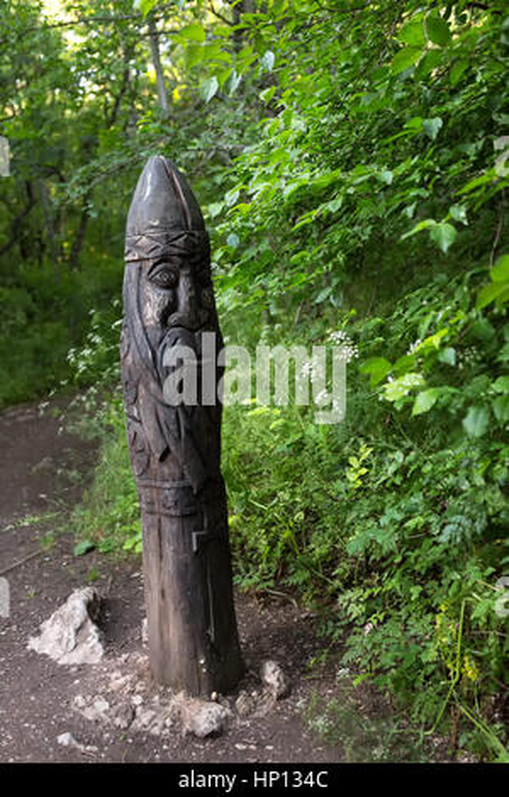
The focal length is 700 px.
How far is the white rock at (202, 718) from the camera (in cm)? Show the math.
Endpoints: (180, 715), (230, 715)
True size ≈ 21.5 cm
Size in the image = 230 - 180 = 50 px
Depth = focal length · true size / size in the image = 700 · 21.5 / 50 = 301.0 cm
